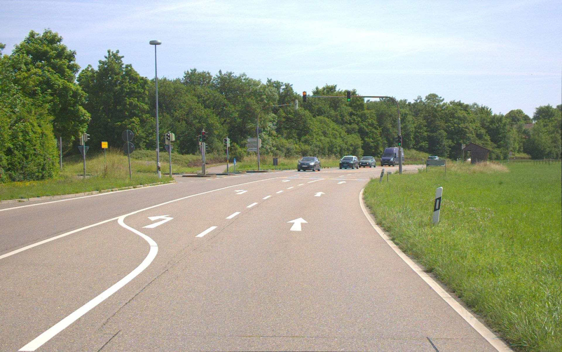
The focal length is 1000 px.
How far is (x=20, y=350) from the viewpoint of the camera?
7959mm

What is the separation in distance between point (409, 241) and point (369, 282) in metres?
5.45

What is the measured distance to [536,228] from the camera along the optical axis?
20.1m

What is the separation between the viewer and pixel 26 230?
67.2 feet

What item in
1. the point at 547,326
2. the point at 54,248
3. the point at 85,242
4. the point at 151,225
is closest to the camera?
the point at 547,326

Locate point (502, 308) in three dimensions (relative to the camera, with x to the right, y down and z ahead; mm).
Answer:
(2127, 1286, 9544)

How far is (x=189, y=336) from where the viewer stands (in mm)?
8688

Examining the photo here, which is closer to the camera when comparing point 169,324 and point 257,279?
point 169,324

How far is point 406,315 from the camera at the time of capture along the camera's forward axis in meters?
10.00

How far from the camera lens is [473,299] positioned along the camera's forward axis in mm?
10506

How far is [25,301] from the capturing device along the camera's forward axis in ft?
34.5

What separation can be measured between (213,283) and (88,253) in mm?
4159

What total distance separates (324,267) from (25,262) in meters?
4.27

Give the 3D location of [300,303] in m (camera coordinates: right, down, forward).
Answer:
(0.23, 1.39, 10.77)

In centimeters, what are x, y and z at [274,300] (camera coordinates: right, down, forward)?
(-5, 139, 1096)

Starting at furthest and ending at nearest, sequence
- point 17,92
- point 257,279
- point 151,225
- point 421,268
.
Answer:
point 17,92 → point 151,225 → point 421,268 → point 257,279

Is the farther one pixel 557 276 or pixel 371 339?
pixel 557 276

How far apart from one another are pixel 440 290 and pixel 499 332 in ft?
9.79

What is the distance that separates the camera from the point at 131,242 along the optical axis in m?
18.0

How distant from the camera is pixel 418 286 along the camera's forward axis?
1235 cm

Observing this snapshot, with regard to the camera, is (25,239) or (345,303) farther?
(25,239)

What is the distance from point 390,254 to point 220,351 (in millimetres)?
9044

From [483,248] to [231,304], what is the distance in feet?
17.1
